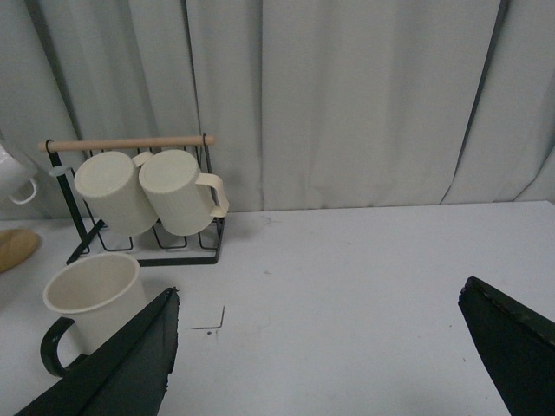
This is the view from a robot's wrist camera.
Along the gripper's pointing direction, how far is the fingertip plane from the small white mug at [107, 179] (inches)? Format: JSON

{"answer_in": 12.2}

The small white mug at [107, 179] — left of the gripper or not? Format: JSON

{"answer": true}

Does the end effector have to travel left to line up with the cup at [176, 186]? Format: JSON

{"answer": true}

